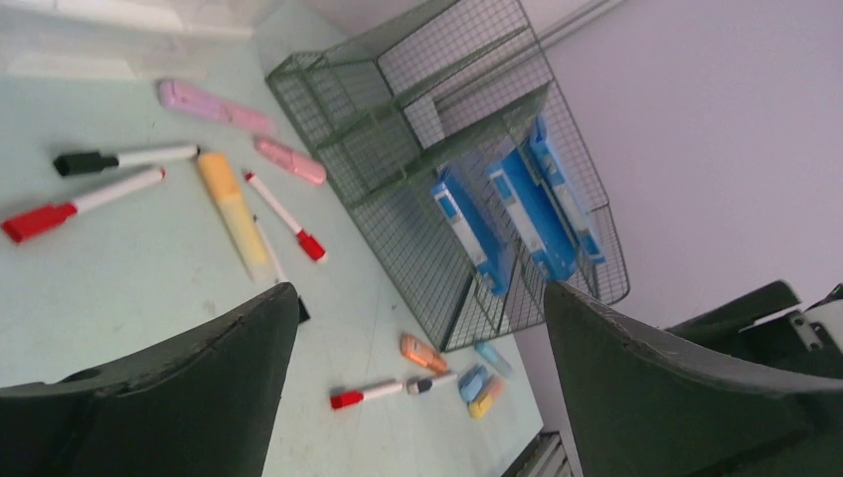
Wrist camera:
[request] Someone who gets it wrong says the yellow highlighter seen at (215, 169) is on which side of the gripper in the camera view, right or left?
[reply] Right.
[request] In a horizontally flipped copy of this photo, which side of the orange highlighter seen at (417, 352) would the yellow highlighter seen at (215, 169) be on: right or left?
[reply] Right.
